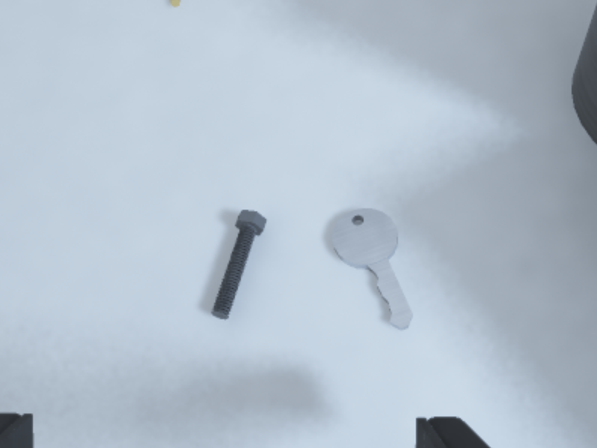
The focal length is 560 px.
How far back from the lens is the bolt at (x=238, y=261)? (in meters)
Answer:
The depth is 0.19 m.
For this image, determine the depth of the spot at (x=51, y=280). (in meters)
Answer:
The camera is 0.20 m from the spot at (x=51, y=280).
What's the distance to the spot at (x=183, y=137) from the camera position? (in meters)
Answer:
It's 0.23 m away.
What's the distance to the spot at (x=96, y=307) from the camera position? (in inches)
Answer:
8 in from the camera.
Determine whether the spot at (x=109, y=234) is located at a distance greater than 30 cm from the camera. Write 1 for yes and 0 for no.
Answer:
0
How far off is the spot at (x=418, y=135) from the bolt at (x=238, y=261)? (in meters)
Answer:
Estimated: 0.08 m.
